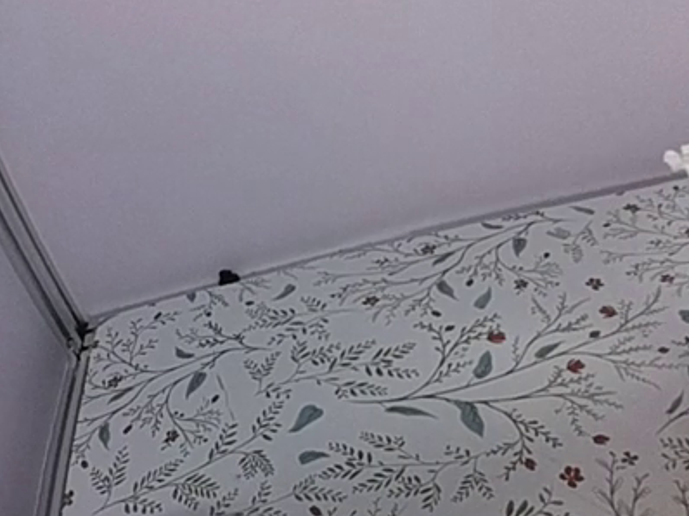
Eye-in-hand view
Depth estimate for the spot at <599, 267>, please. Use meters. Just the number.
0.535
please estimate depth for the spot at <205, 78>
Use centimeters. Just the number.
53.1
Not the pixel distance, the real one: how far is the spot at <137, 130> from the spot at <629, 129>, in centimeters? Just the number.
53.7
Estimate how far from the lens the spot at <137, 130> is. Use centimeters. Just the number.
54.5
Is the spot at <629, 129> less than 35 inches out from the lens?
yes
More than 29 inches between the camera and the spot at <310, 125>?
no
